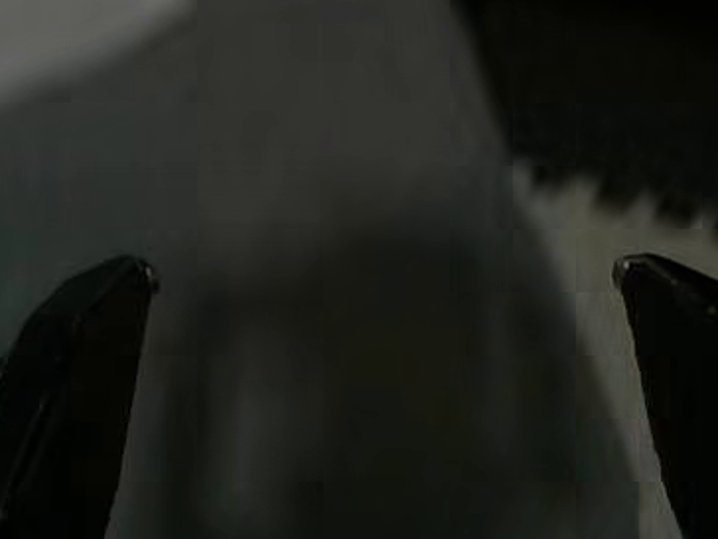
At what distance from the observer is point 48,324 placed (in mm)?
85

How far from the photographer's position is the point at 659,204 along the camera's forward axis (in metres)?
0.73

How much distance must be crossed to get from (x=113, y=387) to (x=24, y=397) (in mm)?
17

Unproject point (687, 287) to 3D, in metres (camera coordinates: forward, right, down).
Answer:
(0.097, 0.039, 0.002)

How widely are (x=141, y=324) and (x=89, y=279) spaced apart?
1.3 centimetres

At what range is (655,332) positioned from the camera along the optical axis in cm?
10.6

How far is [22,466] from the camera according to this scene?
0.07 metres

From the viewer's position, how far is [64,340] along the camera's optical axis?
0.270 feet

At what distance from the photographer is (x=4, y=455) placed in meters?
0.07

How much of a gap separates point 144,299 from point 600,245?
0.65m

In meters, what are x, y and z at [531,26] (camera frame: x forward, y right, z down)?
(0.780, 0.170, -0.239)

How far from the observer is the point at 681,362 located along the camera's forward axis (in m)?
0.10

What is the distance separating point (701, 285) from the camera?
0.10 m

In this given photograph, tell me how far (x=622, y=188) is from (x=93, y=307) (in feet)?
2.29

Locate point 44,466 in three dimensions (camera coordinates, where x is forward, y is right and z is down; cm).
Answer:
(7.3, -2.8, 1.8)

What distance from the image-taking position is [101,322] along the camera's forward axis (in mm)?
90
